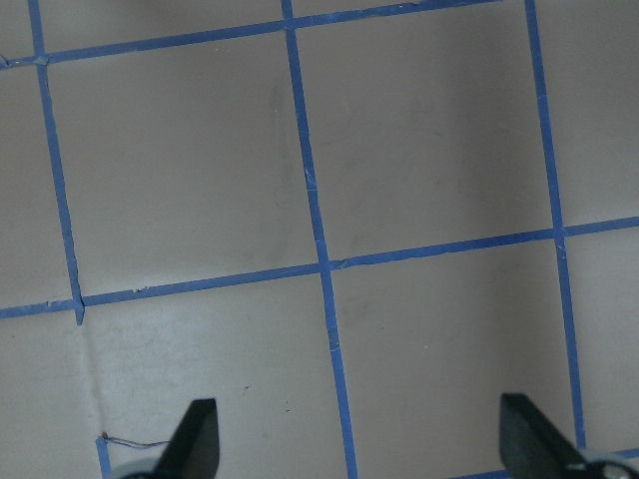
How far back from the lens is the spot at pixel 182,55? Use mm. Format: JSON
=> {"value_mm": 449}
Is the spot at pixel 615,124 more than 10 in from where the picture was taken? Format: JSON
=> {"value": true}
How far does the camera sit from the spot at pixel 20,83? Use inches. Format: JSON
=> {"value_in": 17.6}
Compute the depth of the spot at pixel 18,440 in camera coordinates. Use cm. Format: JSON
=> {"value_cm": 46.5}
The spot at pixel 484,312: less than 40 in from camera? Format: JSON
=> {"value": true}
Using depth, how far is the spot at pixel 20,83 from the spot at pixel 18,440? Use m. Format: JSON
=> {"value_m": 0.356}
